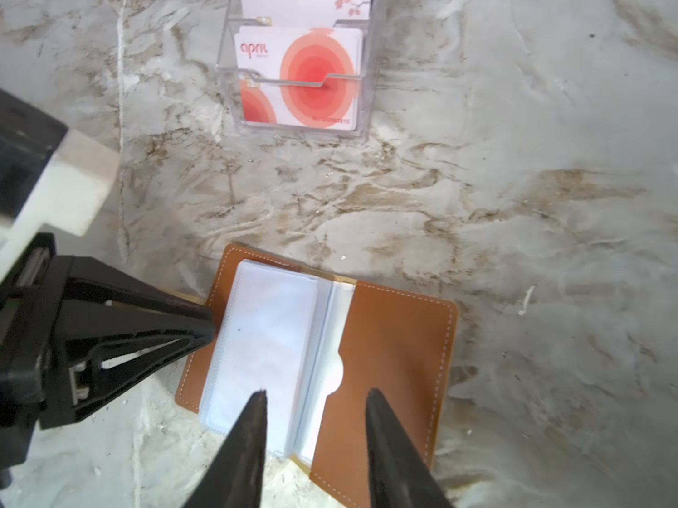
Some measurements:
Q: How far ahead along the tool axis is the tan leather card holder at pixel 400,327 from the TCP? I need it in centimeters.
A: Approx. 6.6 centimeters.
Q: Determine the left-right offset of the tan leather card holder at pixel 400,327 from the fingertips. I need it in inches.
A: Maybe 1.9 inches right.
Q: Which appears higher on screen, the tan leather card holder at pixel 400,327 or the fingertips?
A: In the image, the tan leather card holder at pixel 400,327 appears higher than the fingertips.
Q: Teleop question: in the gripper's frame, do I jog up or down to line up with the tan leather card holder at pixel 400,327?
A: Move down.
